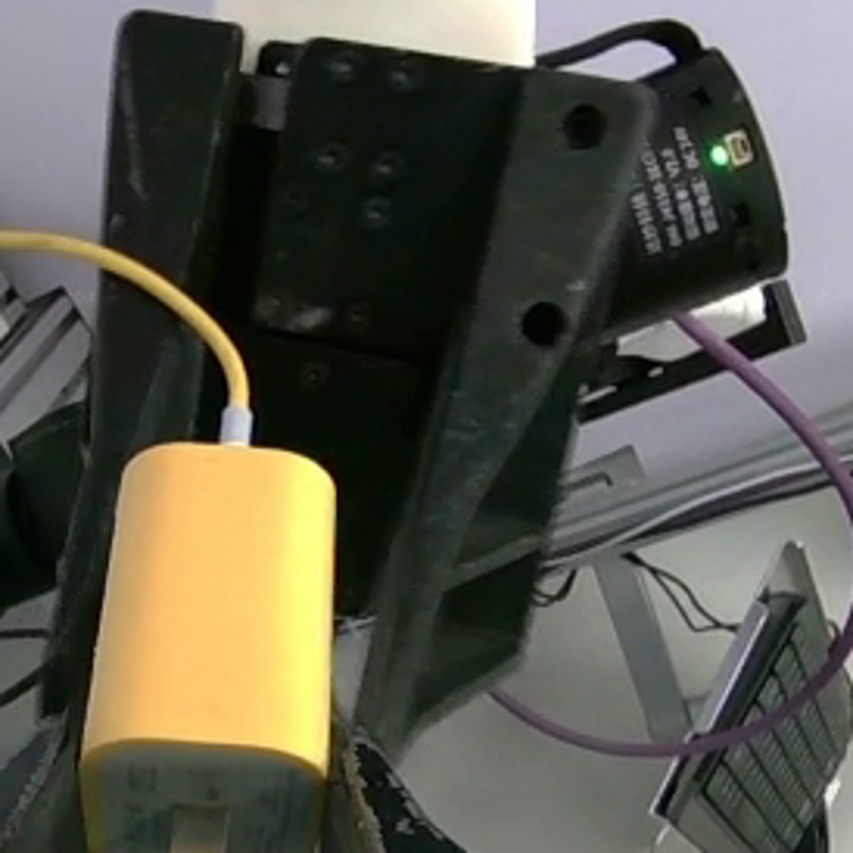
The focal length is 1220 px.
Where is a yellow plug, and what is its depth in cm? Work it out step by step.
Location: (210, 705)
Edge pixels: (90, 701), (328, 725)
Size in pixels = √((328 - 90)² + (725 - 701)²) = 239 px
True size ≈ 2.5 cm
Distance from the camera = focal length · true size / size in pixels = 1220 · 2.5 / 239 = 12.8 cm
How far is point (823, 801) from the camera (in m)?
0.913
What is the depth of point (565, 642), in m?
1.025
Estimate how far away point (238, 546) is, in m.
0.138
